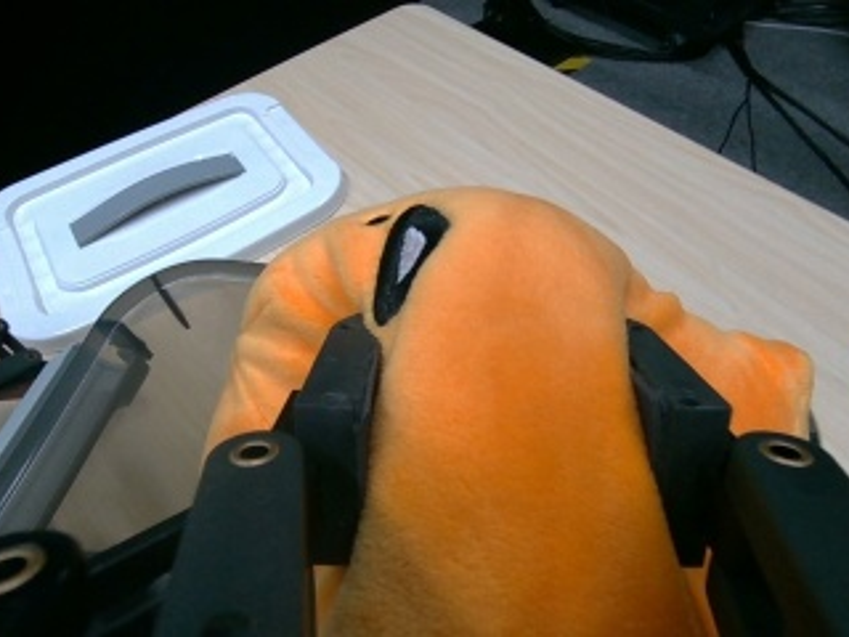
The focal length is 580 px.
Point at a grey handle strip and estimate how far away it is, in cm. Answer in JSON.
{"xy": [197, 173], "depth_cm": 41.9}
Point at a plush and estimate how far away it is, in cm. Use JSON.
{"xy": [513, 542], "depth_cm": 7.4}
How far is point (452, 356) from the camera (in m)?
0.086
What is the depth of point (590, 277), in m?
0.102
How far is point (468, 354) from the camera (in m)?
0.087
